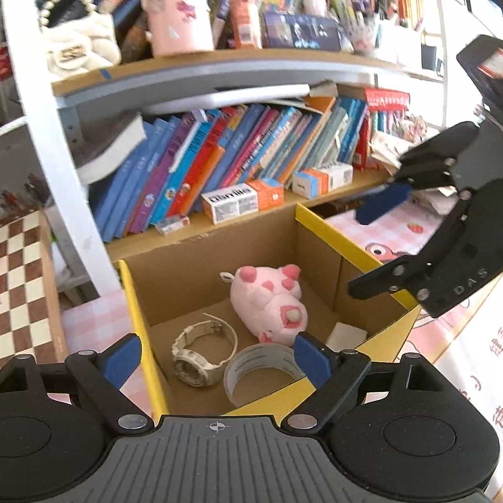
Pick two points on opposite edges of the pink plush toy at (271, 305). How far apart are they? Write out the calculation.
True size ≈ 7.5 cm
Endpoints: (235, 311), (299, 301)
Size in the image = √((299 - 235)² + (311 - 301)²) = 65 px
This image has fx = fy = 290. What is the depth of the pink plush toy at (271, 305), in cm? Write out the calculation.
Distance from the camera = focal length × true size / size in the image = 290 × 7.5 / 65 = 33.5 cm
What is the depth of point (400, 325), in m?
0.202
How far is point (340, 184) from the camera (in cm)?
55.9
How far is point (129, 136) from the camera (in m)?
0.376
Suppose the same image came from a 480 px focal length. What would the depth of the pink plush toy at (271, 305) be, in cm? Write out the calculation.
Distance from the camera = focal length × true size / size in the image = 480 × 7.5 / 65 = 55.4 cm
